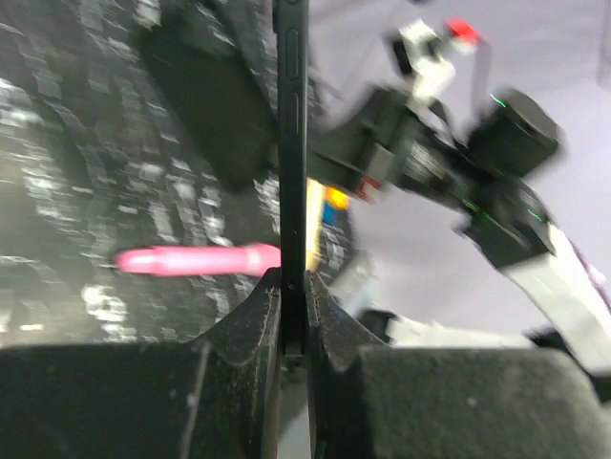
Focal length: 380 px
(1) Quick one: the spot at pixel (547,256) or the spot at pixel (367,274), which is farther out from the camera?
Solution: spot at pixel (367,274)
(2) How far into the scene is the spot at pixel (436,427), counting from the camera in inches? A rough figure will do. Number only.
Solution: 1
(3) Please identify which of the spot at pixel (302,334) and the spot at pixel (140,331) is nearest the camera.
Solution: spot at pixel (302,334)
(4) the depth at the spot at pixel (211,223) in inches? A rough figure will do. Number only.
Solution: 19
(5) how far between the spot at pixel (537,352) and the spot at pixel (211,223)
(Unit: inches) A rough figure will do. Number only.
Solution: 19
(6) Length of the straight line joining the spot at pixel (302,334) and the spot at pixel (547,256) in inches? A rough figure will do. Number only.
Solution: 13
